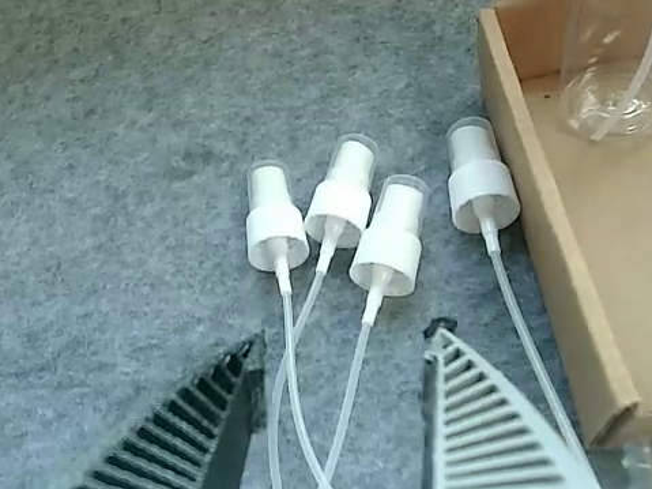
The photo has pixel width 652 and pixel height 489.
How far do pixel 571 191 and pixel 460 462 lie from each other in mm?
161

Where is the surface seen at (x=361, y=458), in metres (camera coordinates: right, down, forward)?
(0.011, 0.068, 0.197)

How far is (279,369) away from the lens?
0.217 m

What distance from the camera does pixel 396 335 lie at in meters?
0.216

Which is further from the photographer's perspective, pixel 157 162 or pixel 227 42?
pixel 227 42

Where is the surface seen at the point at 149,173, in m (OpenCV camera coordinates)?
(-0.081, -0.032, 0.277)

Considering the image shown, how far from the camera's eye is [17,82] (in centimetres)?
33.0

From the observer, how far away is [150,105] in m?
0.300

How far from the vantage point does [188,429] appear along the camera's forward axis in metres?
0.101

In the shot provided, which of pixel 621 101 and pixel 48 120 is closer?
pixel 621 101

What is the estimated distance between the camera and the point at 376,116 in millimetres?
270

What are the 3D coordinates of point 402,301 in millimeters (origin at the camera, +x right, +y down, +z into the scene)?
(27, 21, 222)

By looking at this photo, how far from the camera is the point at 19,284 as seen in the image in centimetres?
25.8

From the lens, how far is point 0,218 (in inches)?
11.03

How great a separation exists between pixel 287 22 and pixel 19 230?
165mm

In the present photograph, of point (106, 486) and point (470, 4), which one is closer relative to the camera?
point (106, 486)

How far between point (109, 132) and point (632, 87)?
0.731 feet

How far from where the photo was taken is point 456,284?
222mm

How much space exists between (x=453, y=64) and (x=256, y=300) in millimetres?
136

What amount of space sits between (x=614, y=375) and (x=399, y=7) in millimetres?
210

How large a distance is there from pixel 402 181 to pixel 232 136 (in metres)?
0.084

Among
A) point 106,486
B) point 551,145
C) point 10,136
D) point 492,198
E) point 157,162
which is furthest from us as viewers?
point 10,136

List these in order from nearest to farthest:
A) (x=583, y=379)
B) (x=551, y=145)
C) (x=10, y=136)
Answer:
(x=583, y=379) < (x=551, y=145) < (x=10, y=136)
